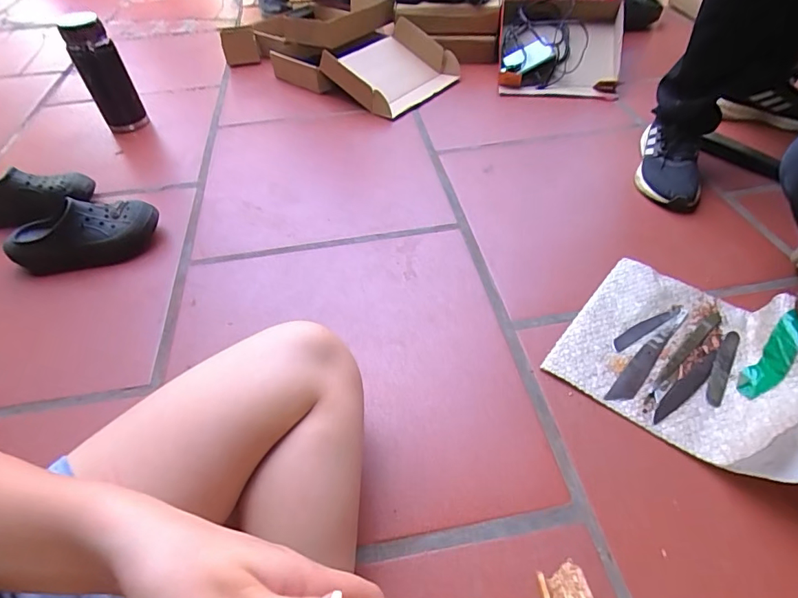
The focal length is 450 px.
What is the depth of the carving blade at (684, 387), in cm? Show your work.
Edges: (716, 356), (652, 420)
Real size: about 11.9 cm
Apparent size = sqrt((716 - 652)^2 + (420 - 356)^2) = 91 px
Depth = focal length * real size / apparent size = 450 * 11.9 / 91 = 58.8 cm
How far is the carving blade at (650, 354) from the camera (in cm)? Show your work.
Edges: (680, 309), (617, 400)
Real size: about 15.7 cm
Apparent size = sqrt((680 - 617)^2 + (400 - 309)^2) = 111 px
Depth = focal length * real size / apparent size = 450 * 15.7 / 111 = 63.6 cm
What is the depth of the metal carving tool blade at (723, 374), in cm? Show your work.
Edges: (732, 331), (710, 405)
Real size: about 10.7 cm
Apparent size = sqrt((732 - 710)^2 + (405 - 331)^2) = 77 px
Depth = focal length * real size / apparent size = 450 * 10.7 / 77 = 62.5 cm
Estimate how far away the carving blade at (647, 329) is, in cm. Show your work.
Edges: (613, 346), (679, 305)
Real size: about 11.5 cm
Apparent size = sqrt((679 - 613)^2 + (346 - 305)^2) = 78 px
Depth = focal length * real size / apparent size = 450 * 11.5 / 78 = 66.3 cm
